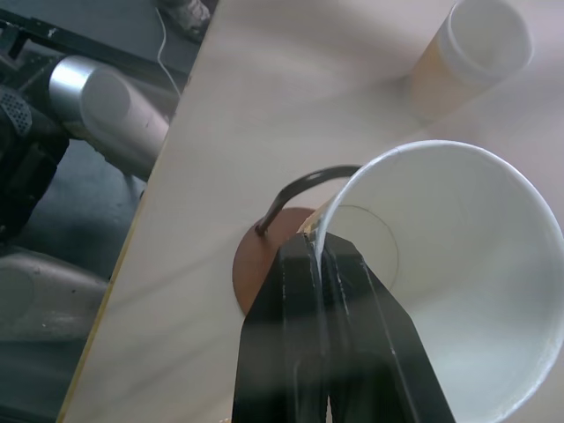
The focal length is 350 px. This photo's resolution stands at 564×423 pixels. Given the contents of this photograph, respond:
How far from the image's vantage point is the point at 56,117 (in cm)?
36.7

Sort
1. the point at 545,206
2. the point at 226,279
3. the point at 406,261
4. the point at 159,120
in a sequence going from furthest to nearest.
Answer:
1. the point at 159,120
2. the point at 226,279
3. the point at 406,261
4. the point at 545,206

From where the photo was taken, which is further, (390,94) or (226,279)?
(390,94)

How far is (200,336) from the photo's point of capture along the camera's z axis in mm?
254

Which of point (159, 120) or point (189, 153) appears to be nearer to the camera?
point (189, 153)

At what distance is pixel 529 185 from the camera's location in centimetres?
8.2

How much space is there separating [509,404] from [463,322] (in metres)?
0.029

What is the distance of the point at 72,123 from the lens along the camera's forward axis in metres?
0.373

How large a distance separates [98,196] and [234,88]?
811 mm

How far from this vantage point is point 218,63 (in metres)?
0.302

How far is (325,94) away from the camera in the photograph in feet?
1.034

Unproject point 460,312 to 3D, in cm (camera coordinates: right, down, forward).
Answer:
(5.9, 3.3, 11.4)

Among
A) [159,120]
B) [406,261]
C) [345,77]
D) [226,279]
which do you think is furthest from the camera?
[159,120]

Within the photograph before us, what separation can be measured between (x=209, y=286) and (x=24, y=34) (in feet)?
3.270

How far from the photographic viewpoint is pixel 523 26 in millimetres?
268

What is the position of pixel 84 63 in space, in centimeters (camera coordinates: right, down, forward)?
(-21.0, -16.2, 37.5)

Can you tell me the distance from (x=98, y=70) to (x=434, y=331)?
1.326 feet

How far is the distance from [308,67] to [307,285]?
0.291 metres

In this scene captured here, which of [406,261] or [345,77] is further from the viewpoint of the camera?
[345,77]

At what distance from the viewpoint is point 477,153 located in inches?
3.14

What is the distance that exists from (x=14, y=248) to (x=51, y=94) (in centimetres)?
16.3

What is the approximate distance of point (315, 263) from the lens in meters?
0.074

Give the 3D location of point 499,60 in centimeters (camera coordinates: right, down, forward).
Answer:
(18.0, -12.4, 28.2)
